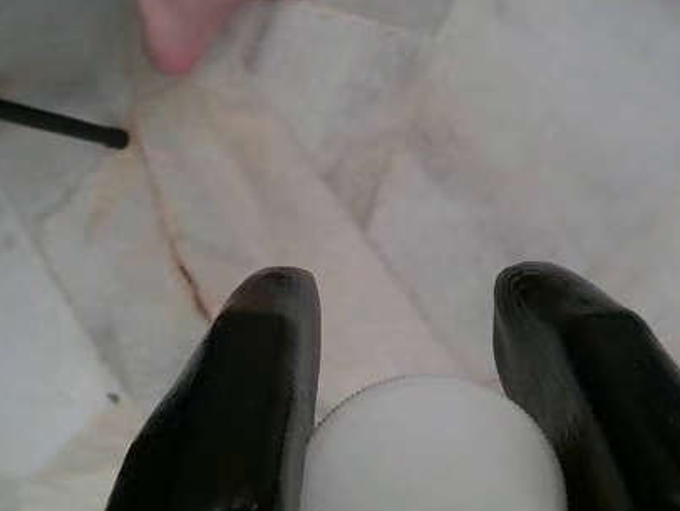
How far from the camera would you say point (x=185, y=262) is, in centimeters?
roughly 73.2 cm

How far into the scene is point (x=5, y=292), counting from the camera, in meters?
roughly 0.799 m

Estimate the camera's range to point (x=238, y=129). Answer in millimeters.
roughly 737 mm

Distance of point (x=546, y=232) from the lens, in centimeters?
roughly 65.1 cm

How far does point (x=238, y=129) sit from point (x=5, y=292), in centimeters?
roughly 33.6 cm

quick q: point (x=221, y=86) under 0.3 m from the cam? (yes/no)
no

